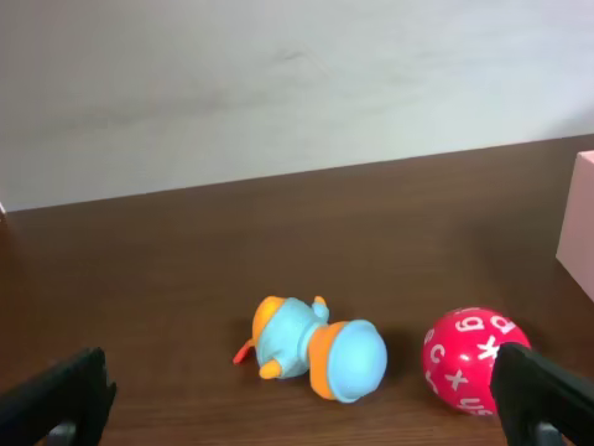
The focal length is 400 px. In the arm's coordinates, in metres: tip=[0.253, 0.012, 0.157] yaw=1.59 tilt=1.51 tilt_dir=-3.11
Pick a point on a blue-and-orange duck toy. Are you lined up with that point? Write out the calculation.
Blue-and-orange duck toy: pixel (300, 345)
Going straight down, the gripper lands: below the image
Error right in the image: about -0.024 m
Error up in the image: about 0.135 m
Image right, in the arm's axes = (cos(yaw), sin(yaw)) = (cos(1.59), sin(1.59)) = (-0.019, 1.000)
Image up, in the arm's axes = (-sin(yaw), cos(yaw)) = (-1.000, -0.019)
Move = error right * image right + error up * image up = -0.024 * (-0.019, 1.000) + 0.135 * (-1.000, -0.019) = (-0.135, -0.027) m
Target = tip + move = (0.253, 0.012) + (-0.135, -0.027) = (0.118, -0.015) m
Length of the move = sqrt((-0.135)^2 + (-0.027)^2) = 0.138 m
Lined up (within 0.02 m)? 0.138 >= 0.02, so no
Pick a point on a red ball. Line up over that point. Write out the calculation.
Red ball: pixel (465, 338)
Going straight down, the gripper lands: below the image
Error right in the image: about 0.079 m
Error up in the image: about 0.107 m
Image right, in the arm's axes = (cos(yaw), sin(yaw)) = (cos(1.59), sin(1.59)) = (-0.019, 1.000)
Image up, in the arm's axes = (-sin(yaw), cos(yaw)) = (-1.000, -0.019)
Move = error right * image right + error up * image up = 0.079 * (-0.019, 1.000) + 0.107 * (-1.000, -0.019) = (-0.109, 0.077) m
Target = tip + move = (0.253, 0.012) + (-0.109, 0.077) = (0.144, 0.089) m
Length of the move = sqrt((-0.109)^2 + 0.077^2) = 0.133 m
Lined up before the move (within 0.02 m)? 0.133 >= 0.02, so no
